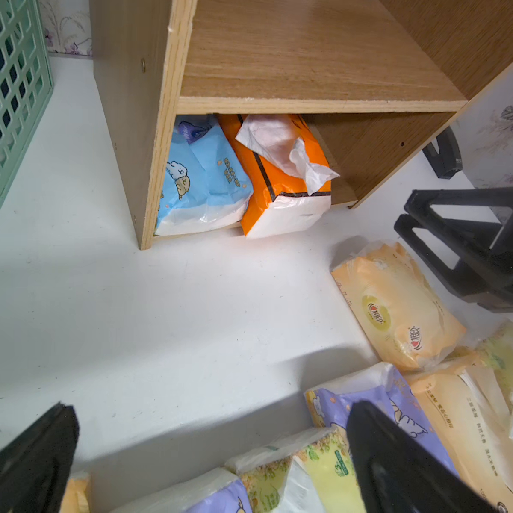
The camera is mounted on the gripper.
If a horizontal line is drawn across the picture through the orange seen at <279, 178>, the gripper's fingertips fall below it.
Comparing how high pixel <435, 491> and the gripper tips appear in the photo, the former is lower.
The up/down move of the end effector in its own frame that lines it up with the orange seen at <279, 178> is 2.3 cm up.
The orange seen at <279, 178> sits 22.8 cm from the gripper's fingertips.
